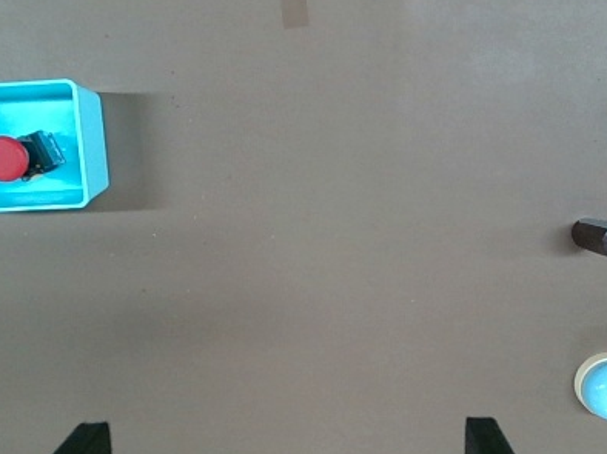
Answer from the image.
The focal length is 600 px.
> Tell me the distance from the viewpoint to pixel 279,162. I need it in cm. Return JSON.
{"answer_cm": 57.1}
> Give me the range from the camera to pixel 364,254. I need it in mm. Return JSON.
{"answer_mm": 584}
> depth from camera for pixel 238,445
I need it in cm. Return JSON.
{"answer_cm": 62.7}
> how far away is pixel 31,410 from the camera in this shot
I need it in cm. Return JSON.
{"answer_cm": 62.8}
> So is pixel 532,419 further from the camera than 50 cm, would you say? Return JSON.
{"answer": true}
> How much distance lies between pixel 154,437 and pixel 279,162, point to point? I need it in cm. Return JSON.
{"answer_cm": 31.4}
